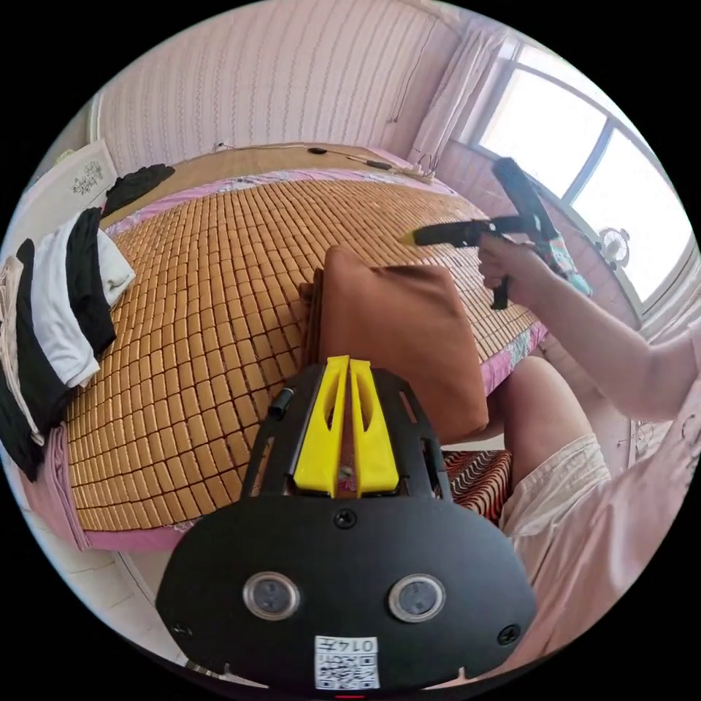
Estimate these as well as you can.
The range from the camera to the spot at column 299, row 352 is 0.28 m.
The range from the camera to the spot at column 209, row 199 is 0.44 m.
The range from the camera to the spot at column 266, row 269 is 0.34 m.
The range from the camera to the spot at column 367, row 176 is 0.72 m.
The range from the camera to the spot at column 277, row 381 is 0.26 m.
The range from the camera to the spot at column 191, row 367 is 0.23 m.
